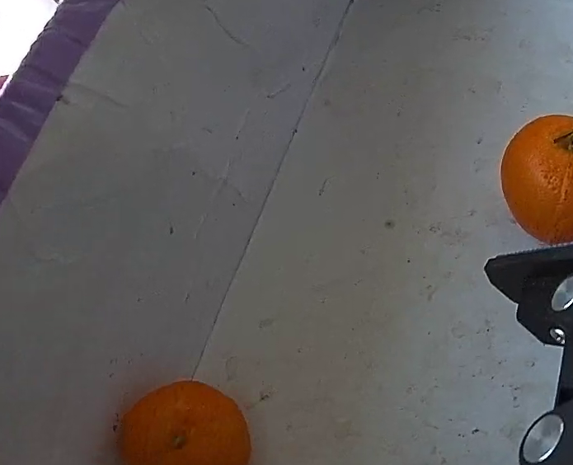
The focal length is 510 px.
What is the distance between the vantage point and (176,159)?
0.536ft

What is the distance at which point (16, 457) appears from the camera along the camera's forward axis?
11.0cm

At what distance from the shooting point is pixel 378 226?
0.186 m

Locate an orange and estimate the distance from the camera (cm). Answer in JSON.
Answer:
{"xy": [185, 442], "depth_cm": 13.8}

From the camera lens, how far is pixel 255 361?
176 mm

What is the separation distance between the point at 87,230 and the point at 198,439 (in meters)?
0.069

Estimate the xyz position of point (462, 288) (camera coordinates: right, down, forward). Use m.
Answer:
(0.060, 0.017, 0.164)

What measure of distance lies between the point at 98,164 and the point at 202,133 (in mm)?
47

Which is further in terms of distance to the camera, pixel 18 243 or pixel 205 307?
pixel 205 307

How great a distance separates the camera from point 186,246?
0.171 m

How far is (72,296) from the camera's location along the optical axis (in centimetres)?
12.9

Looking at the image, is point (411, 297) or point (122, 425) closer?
point (122, 425)

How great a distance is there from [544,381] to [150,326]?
128 millimetres

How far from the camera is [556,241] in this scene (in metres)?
0.147

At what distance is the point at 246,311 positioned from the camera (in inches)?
7.36

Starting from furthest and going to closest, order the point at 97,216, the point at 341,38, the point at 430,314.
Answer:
the point at 341,38 → the point at 430,314 → the point at 97,216

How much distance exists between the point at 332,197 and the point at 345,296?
0.138 feet

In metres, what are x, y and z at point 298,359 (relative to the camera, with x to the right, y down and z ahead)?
(0.004, 0.043, 0.171)
